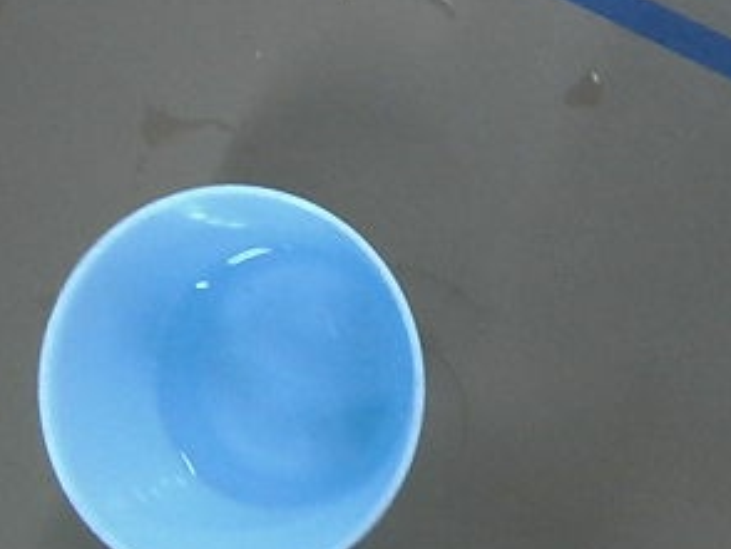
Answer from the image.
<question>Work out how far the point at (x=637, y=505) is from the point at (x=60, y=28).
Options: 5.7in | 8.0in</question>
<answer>8.0in</answer>
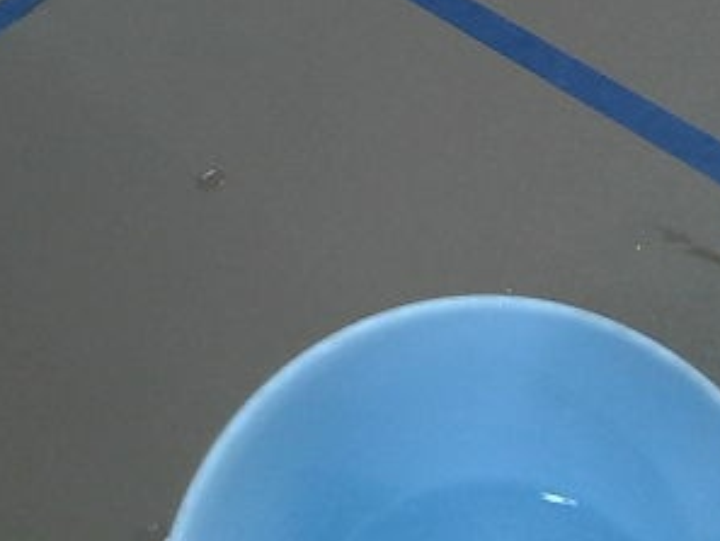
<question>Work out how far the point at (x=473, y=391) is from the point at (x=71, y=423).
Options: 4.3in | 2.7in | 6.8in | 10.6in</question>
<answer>4.3in</answer>
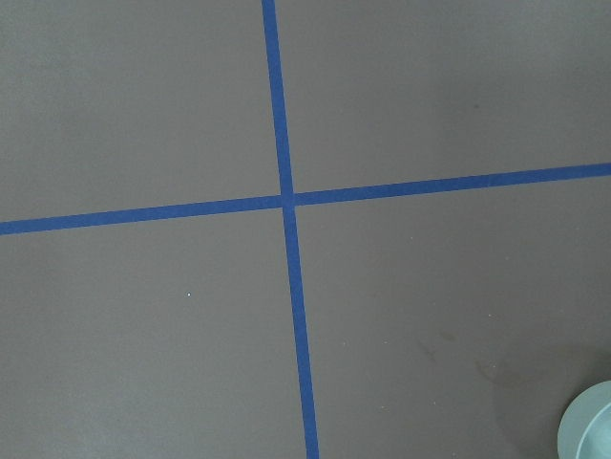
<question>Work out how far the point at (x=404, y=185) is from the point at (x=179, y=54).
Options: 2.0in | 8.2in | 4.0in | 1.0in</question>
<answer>8.2in</answer>
